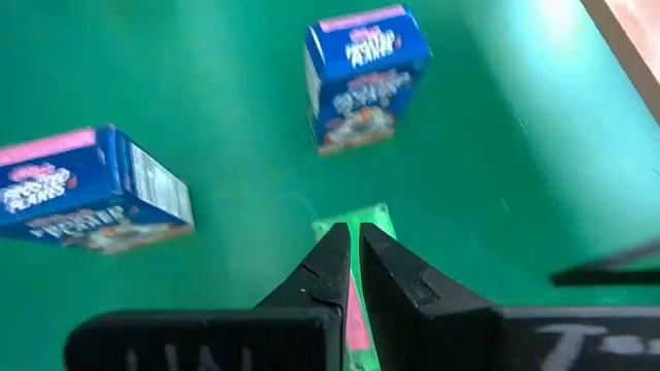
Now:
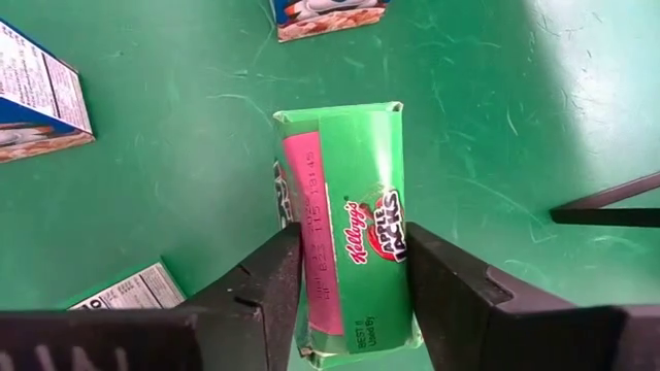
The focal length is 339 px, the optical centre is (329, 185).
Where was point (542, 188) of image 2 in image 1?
[540, 255]
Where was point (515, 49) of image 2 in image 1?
[501, 147]
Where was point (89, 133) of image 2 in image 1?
[192, 226]
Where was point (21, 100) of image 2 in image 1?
[168, 210]
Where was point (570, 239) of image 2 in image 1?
[573, 300]
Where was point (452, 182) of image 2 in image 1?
[459, 254]
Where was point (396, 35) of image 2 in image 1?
[405, 145]
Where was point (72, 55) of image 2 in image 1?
[185, 175]
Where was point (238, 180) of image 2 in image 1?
[293, 257]
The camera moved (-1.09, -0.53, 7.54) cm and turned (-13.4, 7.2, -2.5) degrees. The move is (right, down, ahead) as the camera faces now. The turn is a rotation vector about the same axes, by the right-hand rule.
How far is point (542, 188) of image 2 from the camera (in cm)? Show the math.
In image 1: (540, 255)
Lens distortion: small
With the camera's turn undone = (540, 255) rotated by (13.4, -7.2, 2.5) degrees = (480, 180)
Parallax in x = 480 - 542 = -62 px
Pixels from centre = 480 - 329 = 151 px
Depth = (focal length × move right - pixels from centre × move ahead) / parallax = (339 × (-1.09) - 151 × 7.54) / (-62) = (-369.51 - 1138.54) / (-62) = -1508.05 / (-62) = 24.3 cm
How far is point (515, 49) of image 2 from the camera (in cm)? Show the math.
In image 1: (501, 147)
Lens distortion: small
With the camera's turn undone = (501, 147) rotated by (13.4, -7.2, 2.5) degrees = (461, 74)
Parallax in x = 461 - 515 = -54 px
Pixels from centre = 461 - 329 = 132 px
Depth = (focal length × move right - pixels from centre × move ahead) / parallax = (339 × (-1.09) - 132 × 7.54) / (-54) = (-369.51 - 995.28) / (-54) = -1364.79 / (-54) = 25.3 cm
